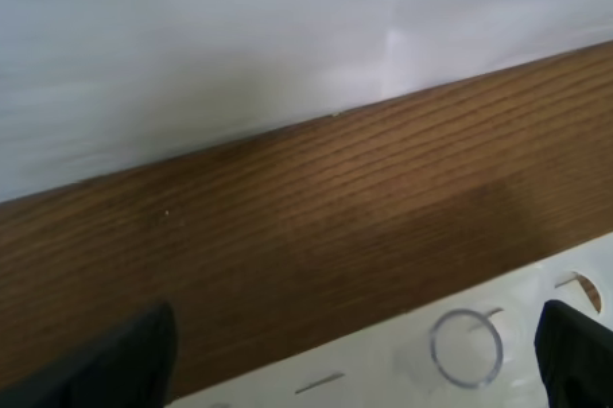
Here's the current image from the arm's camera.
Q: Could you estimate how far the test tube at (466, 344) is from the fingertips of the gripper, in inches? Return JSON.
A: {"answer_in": 2.2}
